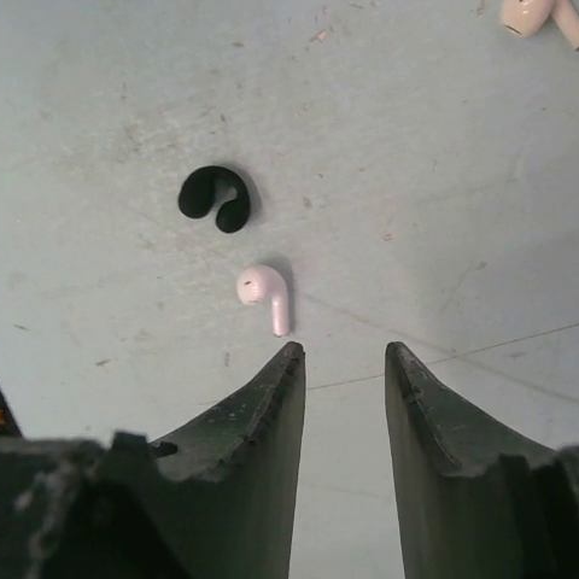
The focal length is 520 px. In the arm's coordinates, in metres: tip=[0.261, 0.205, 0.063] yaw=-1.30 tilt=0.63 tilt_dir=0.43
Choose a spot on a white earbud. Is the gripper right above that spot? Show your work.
White earbud: pixel (259, 282)
Spot straight below the gripper: (361, 296)
Offset right in the picture ≈ -0.040 m
Offset up in the picture ≈ 0.006 m
Picture right, in the arm's axes = (cos(yaw), sin(yaw)) = (cos(-1.30), sin(-1.30)) = (0.267, -0.964)
Picture up, in the arm's axes = (-sin(yaw), cos(yaw)) = (0.964, 0.267)
Move = offset right · picture right + offset up · picture up = -0.040 · (0.267, -0.964) + 0.006 · (0.964, 0.267) = (-0.005, 0.040) m
Target = tip + move = (0.261, 0.205) + (-0.005, 0.040) = (0.256, 0.245) m
Distance to move = √((-0.005)² + 0.040²) = 0.040 m
Lined up (within 0.02 m)? 0.040 ≥ 0.02, so no
